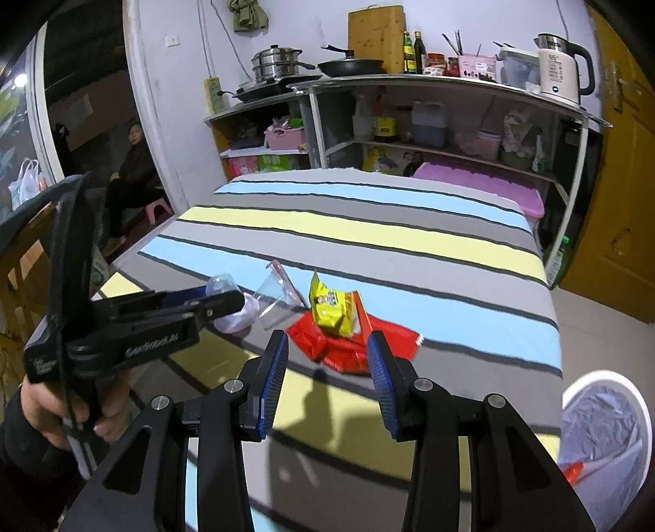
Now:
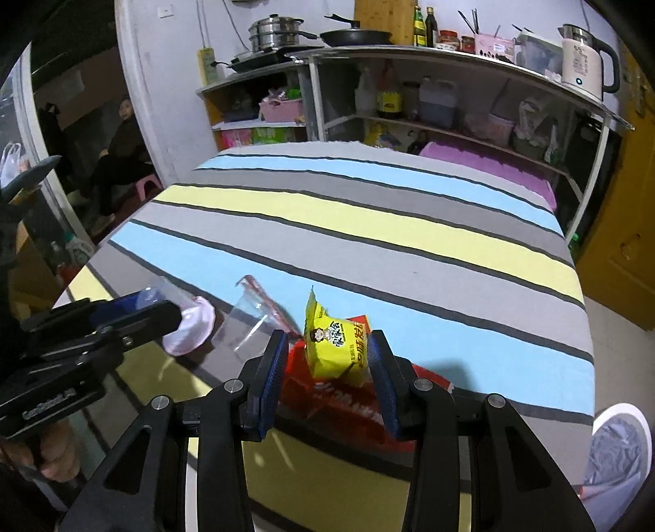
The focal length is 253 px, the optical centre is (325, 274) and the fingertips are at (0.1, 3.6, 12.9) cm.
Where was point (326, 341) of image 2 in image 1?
[325, 303]
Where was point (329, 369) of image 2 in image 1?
[327, 320]
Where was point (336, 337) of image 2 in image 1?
[332, 300]
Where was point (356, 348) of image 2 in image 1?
[345, 306]
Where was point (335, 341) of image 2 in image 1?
[331, 303]
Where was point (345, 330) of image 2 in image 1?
[338, 296]
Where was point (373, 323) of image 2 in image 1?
[362, 299]
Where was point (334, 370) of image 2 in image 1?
[331, 320]
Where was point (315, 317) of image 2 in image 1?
[317, 289]
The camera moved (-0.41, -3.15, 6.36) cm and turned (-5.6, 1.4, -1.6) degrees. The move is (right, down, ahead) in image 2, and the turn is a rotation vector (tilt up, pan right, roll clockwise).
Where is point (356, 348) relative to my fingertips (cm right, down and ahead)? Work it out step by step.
In image 1: (345, 306)
Lens distortion: small
Without the rotation = (345, 306) rotated by (5.6, -1.4, 1.6) degrees = (338, 282)
Parallax in y = 282 − 348 = -66 px
Pixels from centre = 282 − 274 = 8 px
Depth = (focal length × move down − pixels from centre × move ahead) ÷ parallax = (253 × (-3.15) − 8 × 6.36) ÷ (-66) = (-796.95 − 50.88) ÷ (-66) = -847.83 ÷ (-66) = 12.8 cm
Right of the camera ≈ 1.6 cm
Down from the camera ≈ 3.9 cm
Offset = (right, down, depth) − fingertips = (1.6, 3.9, 12.8) − (0.1, 3.6, 12.9) = (1.5, 0.3, -0.1) cm
Is that point where the fingertips would close? yes
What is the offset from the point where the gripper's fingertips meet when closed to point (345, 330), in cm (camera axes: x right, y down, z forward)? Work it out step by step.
In image 1: (338, 296)
Lens distortion: small
Without the rotation = (338, 296) rotated by (5.6, -1.4, 1.6) degrees = (331, 271)
Parallax in y = 271 − 330 = -59 px
Pixels from centre = 271 − 274 = -3 px
Depth = (focal length × move down − pixels from centre × move ahead) ÷ parallax = (253 × (-3.15) − (-3) × 6.36) ÷ (-59) = (-796.95 − (-19.08)) ÷ (-59) = -777.87 ÷ (-59) = 13.2 cm
Right of the camera = (x − centre x) × depth ÷ focal length = (345 − 325) × 13.2 ÷ 253 = 1.0 cm
Down from the camera = (y − centre y) × depth ÷ focal length = (330 − 274) × 13.2 ÷ 253 = 2.9 cm
Offset = (right, down, depth) − fingertips = (1.0, 2.9, 13.2) − (0.1, 3.6, 12.9) = (0.9, -0.7, 0.3) cm
Is that point where the fingertips would close? yes
